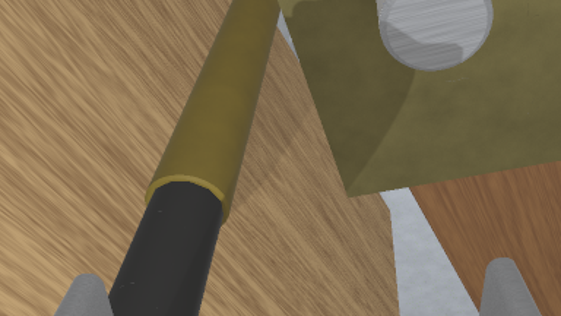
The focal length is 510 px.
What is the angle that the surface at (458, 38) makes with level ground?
about 0°
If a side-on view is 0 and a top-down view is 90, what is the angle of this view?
about 48°
